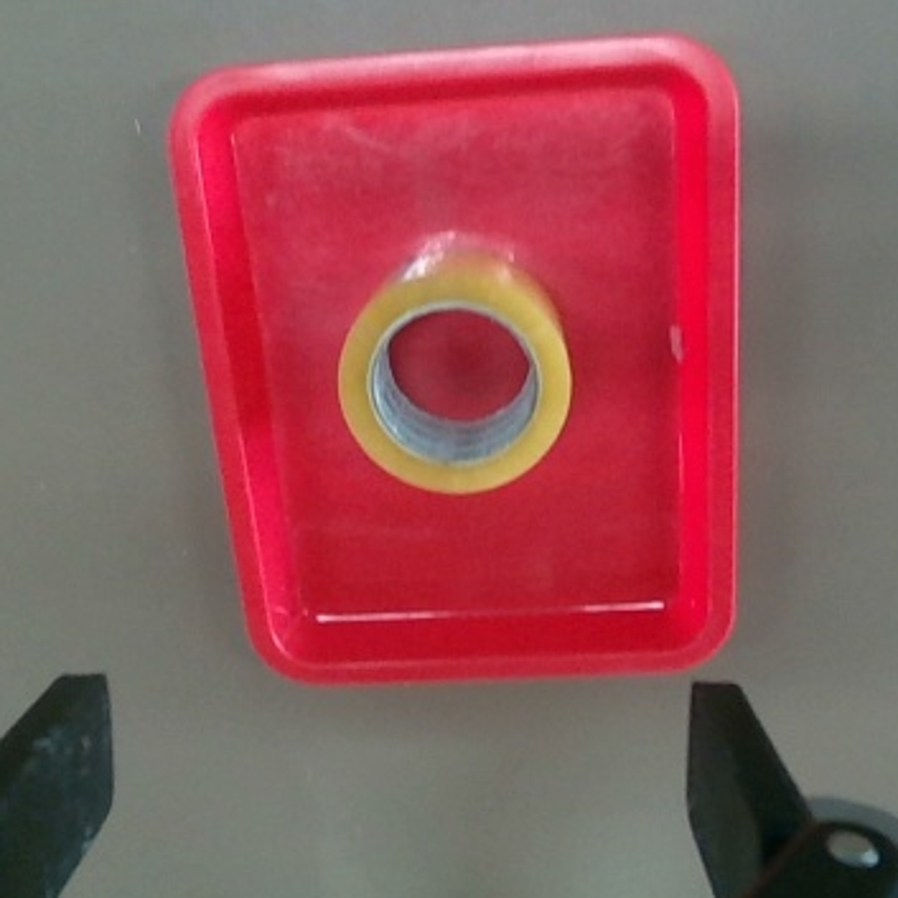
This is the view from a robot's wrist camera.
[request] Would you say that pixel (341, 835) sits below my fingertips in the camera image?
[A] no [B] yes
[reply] B
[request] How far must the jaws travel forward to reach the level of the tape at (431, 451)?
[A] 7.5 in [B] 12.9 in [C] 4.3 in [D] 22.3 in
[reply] B
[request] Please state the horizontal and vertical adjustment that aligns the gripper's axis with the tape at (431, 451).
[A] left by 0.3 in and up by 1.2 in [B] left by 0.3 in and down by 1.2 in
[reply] B
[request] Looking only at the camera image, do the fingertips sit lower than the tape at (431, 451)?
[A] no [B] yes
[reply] B
